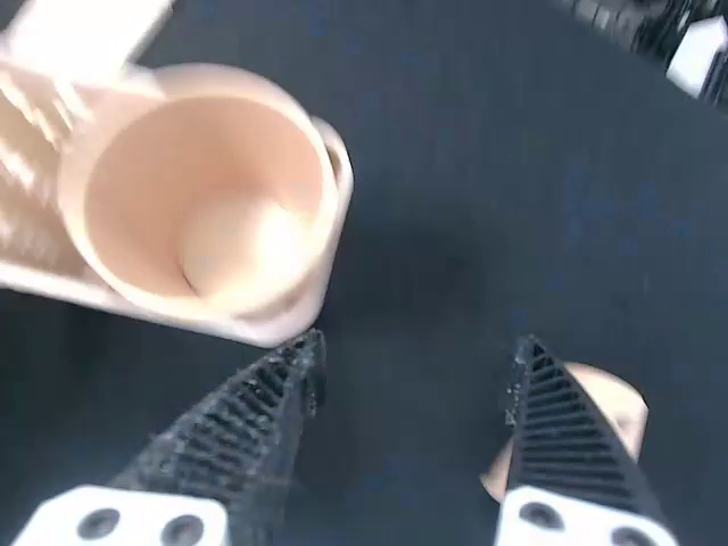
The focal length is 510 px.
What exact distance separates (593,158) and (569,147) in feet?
0.07

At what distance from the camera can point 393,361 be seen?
33.4 centimetres

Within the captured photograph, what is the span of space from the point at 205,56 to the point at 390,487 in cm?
30.9

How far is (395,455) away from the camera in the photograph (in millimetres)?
324

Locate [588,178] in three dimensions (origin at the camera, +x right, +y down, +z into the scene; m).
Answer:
(0.166, -0.075, 0.403)

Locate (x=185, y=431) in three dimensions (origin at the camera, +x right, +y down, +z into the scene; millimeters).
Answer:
(-35, 29, 94)

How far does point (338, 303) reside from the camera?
33.4cm

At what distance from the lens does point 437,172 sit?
373 millimetres

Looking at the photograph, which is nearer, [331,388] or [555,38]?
[331,388]

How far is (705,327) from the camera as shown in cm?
39.6

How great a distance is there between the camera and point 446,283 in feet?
1.17

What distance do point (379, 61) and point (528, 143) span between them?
0.425ft

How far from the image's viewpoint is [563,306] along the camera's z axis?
1.221ft

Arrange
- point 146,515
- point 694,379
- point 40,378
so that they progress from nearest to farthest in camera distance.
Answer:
point 146,515 < point 40,378 < point 694,379

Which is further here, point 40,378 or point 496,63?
point 496,63

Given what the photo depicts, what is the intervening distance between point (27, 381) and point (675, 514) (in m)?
0.42

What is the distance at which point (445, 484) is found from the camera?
0.33 m

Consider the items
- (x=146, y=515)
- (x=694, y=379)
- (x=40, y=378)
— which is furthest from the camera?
(x=694, y=379)

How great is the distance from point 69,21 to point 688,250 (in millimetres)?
474

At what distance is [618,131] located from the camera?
42.0cm

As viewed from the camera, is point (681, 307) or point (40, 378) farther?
point (681, 307)

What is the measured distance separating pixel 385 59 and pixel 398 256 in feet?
0.50

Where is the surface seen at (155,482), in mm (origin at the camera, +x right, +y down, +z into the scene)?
(-36, 34, 84)
